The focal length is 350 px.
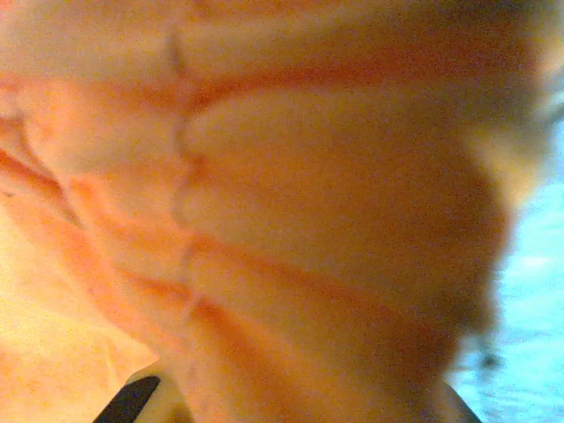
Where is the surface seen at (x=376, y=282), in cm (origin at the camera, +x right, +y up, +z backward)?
(3.6, -2.9, -13.7)

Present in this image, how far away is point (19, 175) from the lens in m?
0.150

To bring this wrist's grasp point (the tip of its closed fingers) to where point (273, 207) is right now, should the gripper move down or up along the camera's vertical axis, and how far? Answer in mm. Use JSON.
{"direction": "up", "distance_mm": 36}

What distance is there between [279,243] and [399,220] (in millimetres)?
49

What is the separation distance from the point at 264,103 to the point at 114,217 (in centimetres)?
8.4

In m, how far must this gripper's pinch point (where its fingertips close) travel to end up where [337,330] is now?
0.049

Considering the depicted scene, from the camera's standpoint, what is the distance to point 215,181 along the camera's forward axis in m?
0.148

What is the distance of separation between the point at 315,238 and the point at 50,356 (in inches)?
5.67

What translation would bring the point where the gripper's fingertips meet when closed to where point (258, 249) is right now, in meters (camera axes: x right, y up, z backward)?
(-0.012, 0.018, -0.052)

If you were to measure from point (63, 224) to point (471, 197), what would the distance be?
17.5cm

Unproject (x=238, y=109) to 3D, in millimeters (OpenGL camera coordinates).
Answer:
(-20, 42, -145)

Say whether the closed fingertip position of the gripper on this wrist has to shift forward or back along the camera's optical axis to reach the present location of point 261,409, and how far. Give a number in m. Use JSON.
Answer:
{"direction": "back", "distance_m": 0.036}

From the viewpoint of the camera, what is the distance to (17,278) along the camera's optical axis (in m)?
0.157

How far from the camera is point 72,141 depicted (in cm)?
14.9

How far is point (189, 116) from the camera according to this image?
5.84 inches

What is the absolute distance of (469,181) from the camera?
134 mm

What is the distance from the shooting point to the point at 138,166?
0.151 metres

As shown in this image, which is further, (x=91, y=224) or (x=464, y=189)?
(x=91, y=224)

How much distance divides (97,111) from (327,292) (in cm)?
12.5

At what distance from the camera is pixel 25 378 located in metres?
0.169

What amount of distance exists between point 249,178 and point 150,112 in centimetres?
5.3

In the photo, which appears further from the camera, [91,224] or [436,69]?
[91,224]

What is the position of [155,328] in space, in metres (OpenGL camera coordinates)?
(-0.060, -0.055, -0.158)

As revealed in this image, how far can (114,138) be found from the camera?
0.488ft

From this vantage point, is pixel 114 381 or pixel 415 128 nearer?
pixel 415 128
